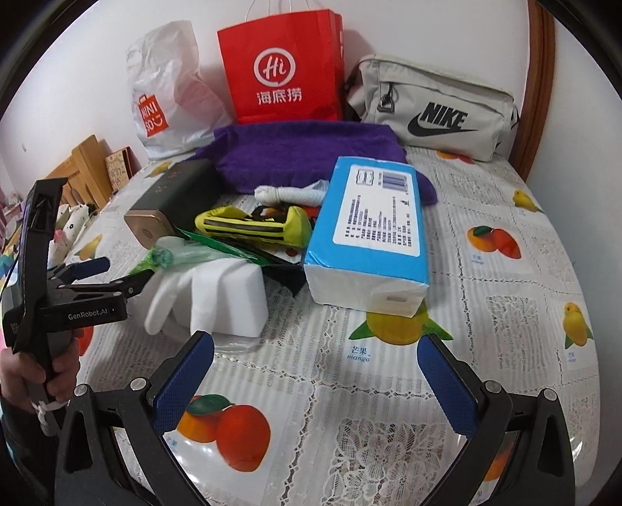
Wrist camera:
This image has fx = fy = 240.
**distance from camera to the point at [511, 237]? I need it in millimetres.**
approx. 240 mm

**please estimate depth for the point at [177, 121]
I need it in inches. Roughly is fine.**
approx. 15 in

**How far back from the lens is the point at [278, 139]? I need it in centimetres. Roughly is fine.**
approx. 43 cm

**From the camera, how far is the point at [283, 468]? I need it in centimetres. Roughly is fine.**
approx. 12 cm

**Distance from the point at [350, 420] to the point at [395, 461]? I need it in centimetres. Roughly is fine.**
approx. 5 cm

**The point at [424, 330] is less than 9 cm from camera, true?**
nope

